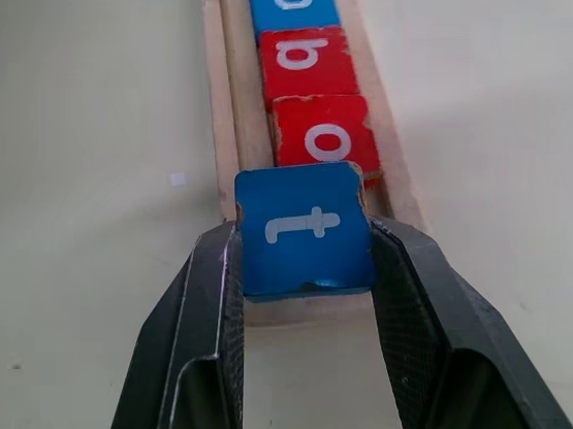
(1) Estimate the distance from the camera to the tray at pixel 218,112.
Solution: 142 millimeters
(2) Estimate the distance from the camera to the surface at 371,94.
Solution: 145 millimeters
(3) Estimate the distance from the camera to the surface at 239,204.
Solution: 101 millimeters
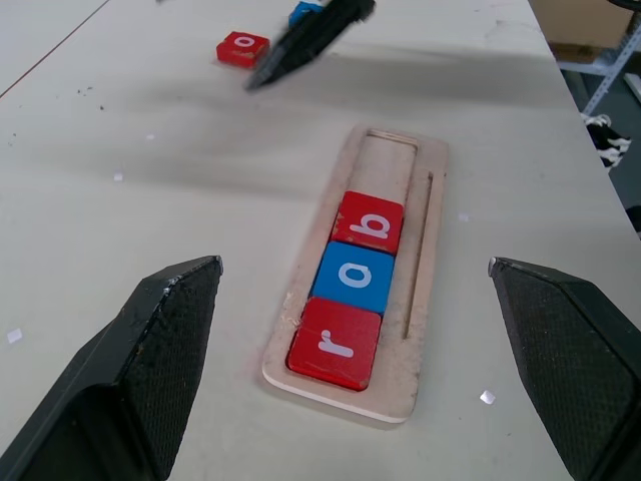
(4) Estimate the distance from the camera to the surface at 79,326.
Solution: 154 millimeters
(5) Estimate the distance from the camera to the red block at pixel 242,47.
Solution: 280 millimeters
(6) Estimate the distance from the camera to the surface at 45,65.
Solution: 265 millimeters
